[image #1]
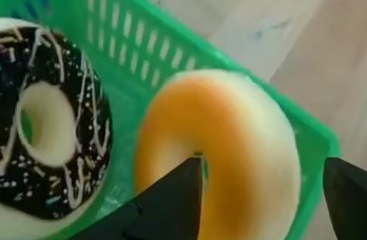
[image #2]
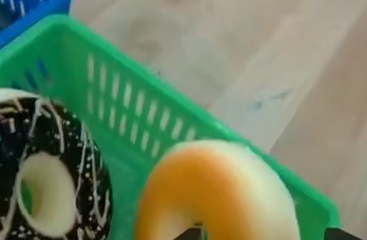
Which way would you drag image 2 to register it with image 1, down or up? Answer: Up
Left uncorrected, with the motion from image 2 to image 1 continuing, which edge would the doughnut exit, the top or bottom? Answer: Top
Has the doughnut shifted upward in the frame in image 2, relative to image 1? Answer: No
